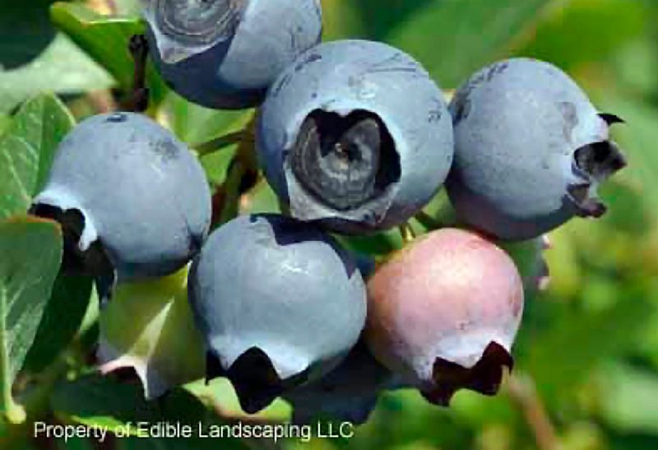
The real-world distance between the blueberry located at (274, 305) and pixel (129, 340) is approximately 2 cm.
The blueberry calyx located at (345, 158) has a depth from the camera of 19 cm.
The camera is separated from the pink unripe berry by 20 cm.
The distance from the camera to pixel (129, 340) comes out to 20 cm.
The camera is separated from the blueberry located at (274, 305) by 19 cm.
